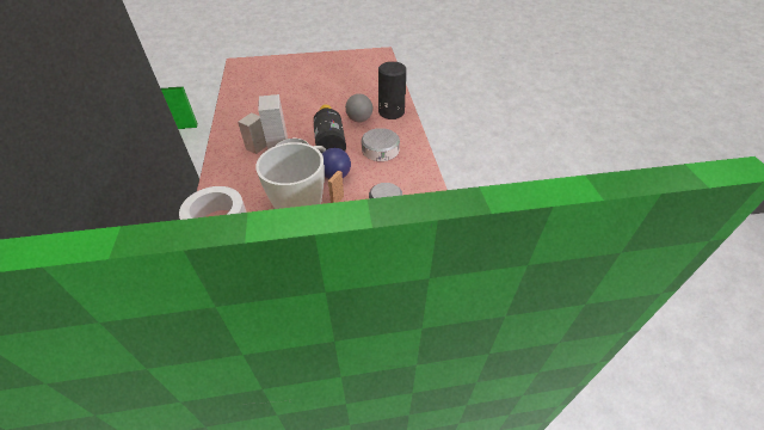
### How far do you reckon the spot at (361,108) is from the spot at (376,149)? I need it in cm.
14.1

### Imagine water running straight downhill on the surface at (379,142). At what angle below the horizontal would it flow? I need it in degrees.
1

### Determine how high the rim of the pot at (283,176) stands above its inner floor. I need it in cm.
9.5

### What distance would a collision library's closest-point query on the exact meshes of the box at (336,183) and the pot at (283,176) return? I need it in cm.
0.8

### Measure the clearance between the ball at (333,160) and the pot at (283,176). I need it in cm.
1.8

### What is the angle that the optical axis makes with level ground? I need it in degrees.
47

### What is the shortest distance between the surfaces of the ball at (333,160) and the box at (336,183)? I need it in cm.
2.6

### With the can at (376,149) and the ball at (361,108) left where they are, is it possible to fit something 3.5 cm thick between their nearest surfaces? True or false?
True

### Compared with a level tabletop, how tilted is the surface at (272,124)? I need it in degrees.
90

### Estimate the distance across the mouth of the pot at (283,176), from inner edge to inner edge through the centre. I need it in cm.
11.0

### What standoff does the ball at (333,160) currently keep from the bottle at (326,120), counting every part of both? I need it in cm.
2.4

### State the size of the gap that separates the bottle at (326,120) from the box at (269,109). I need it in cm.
6.0

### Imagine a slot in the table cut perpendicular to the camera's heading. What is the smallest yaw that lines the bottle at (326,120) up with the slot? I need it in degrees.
80

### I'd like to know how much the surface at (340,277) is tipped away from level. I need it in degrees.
90

